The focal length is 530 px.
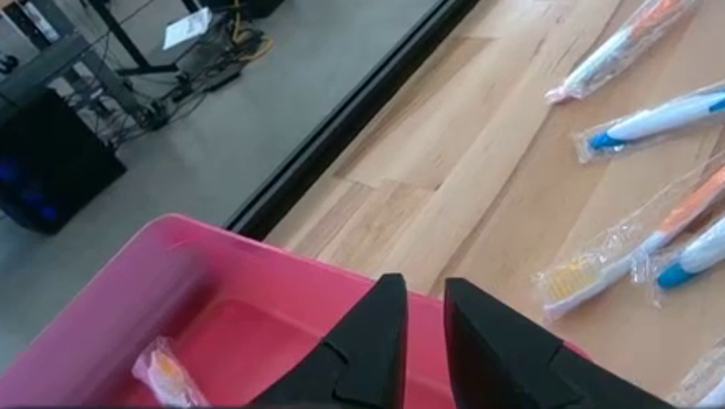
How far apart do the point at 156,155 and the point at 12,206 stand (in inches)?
25.75

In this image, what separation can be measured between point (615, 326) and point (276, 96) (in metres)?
2.11

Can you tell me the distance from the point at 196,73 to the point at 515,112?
107.96 inches

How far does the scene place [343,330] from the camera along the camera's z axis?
0.260 feet

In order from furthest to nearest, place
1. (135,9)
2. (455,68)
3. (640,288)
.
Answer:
(135,9) > (455,68) > (640,288)

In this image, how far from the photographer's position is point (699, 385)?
172 millimetres

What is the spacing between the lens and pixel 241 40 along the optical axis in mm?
2797

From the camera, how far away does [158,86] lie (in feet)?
9.63

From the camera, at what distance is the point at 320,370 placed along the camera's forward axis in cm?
6.7

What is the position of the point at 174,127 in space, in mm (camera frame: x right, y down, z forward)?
(-863, -355, 2459)

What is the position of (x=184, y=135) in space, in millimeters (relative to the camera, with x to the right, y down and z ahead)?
(-786, -305, 2365)

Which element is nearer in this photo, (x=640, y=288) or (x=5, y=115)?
(x=640, y=288)

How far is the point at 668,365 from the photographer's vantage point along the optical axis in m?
0.18

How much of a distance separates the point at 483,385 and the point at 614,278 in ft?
0.51

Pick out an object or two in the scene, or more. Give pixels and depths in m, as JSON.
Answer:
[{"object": "pink bin", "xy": [109, 365], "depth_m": 0.287}]

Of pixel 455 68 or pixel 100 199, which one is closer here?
pixel 455 68

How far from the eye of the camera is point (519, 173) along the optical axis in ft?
0.88

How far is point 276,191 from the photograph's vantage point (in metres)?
0.35
